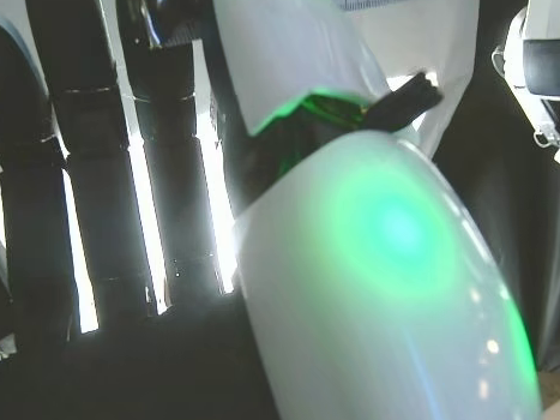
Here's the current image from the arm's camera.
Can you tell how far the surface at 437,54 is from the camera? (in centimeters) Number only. 44.1
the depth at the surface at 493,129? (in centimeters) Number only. 61.4
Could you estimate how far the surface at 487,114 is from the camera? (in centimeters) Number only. 60.7
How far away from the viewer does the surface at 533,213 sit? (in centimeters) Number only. 64.7
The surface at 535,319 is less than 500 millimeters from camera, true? No
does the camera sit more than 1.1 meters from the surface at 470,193 No
